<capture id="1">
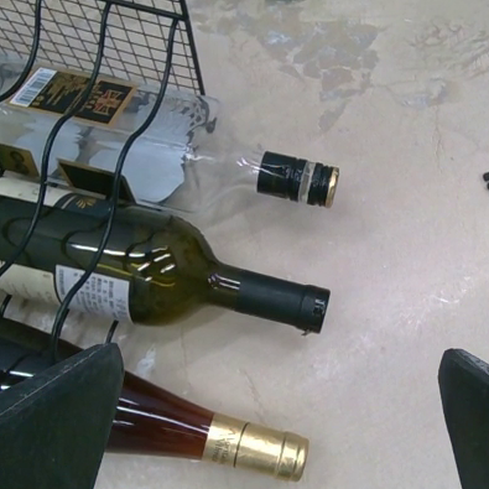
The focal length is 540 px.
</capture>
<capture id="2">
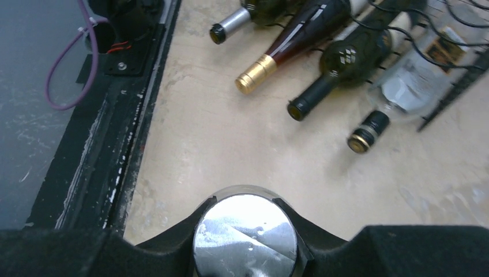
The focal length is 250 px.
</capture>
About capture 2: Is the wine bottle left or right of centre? right
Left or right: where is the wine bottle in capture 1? left
